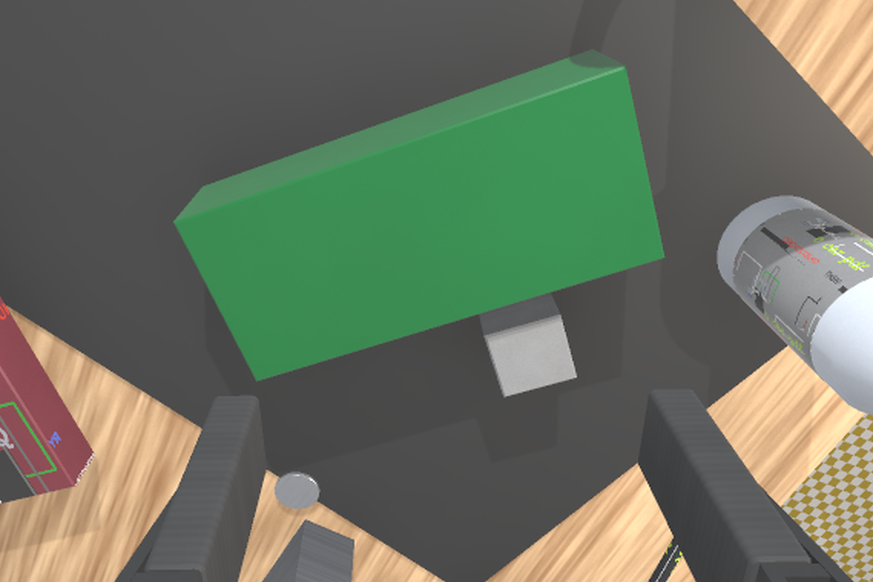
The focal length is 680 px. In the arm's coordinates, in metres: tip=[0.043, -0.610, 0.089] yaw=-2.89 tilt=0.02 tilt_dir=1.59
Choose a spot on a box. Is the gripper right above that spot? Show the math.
Box: pixel (428, 217)
Spot straight below the gripper: (429, 229)
Gap right in the image ≈ 0.000 m
Gap up in the image ≈ 0.004 m
Image right, in the arm's axes = (cos(yaw), sin(yaw)) = (cos(-2.89), sin(-2.89)) = (-0.969, -0.249)
Image up, in the arm's axes = (-sin(yaw), cos(yaw)) = (0.249, -0.969)
Move = gap right × image right + gap up × image up = 0.000 × (-0.969, -0.249) + 0.004 × (0.249, -0.969) = (0.001, -0.004) m
Goal = tip + move = (0.043, -0.610) + (0.001, -0.004) = (0.044, -0.614) m
Distance to move = √(0.001² + (-0.004)²) = 0.004 m
Lined up (within 0.02 m)? 0.004 < 0.02, so yes
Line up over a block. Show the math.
Block: pixel (528, 344)
Spot straight below the gripper: (429, 229)
Gap right in the image ≈ 0.040 m
Gap up in the image ≈ -0.054 m
Image right, in the arm's axes = (cos(yaw), sin(yaw)) = (cos(-2.89), sin(-2.89)) = (-0.969, -0.249)
Image up, in the arm's axes = (-sin(yaw), cos(yaw)) = (0.249, -0.969)
Move = gap right × image right + gap up × image up = 0.040 × (-0.969, -0.249) + (-0.054) × (0.249, -0.969) = (-0.052, 0.042) m
Goal = tip + move = (0.043, -0.610) + (-0.052, 0.042) = (-0.009, -0.568) m
Distance to move = √((-0.052)² + 0.042²) = 0.067 m
Lined up before the move (within 0.02 m)? 0.067 ≥ 0.02, so no
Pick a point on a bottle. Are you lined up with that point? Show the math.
Bottle: pixel (813, 291)
Spot straight below the gripper: (429, 229)
Gap right in the image ≈ 0.126 m
Gap up in the image ≈ -0.017 m
Image right, in the arm's axes = (cos(yaw), sin(yaw)) = (cos(-2.89), sin(-2.89)) = (-0.969, -0.249)
Image up, in the arm's axes = (-sin(yaw), cos(yaw)) = (0.249, -0.969)
Move = gap right × image right + gap up × image up = 0.126 × (-0.969, -0.249) + (-0.017) × (0.249, -0.969) = (-0.126, -0.015) m
Goal = tip + move = (0.043, -0.610) + (-0.126, -0.015) = (-0.083, -0.625) m
Distance to move = √((-0.126)² + (-0.015)²) = 0.127 m
Lined up (within 0.02 m)? 0.127 ≥ 0.02, so no
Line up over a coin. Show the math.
Coin: pixel (296, 490)
Spot straight below the gripper: (429, 229)
Gap right in the image ≈ -0.064 m
Gap up in the image ≈ -0.154 m
Image right, in the arm's axes = (cos(yaw), sin(yaw)) = (cos(-2.89), sin(-2.89)) = (-0.969, -0.249)
Image up, in the arm's axes = (-sin(yaw), cos(yaw)) = (0.249, -0.969)
Move = gap right × image right + gap up × image up = -0.064 × (-0.969, -0.249) + (-0.154) × (0.249, -0.969) = (0.024, 0.165) m
Goal = tip + move = (0.043, -0.610) + (0.024, 0.165) = (0.067, -0.445) m
Distance to move = √(0.024² + 0.165²) = 0.167 m
Lined up before the move (within 0.02 m)? 0.167 ≥ 0.02, so no
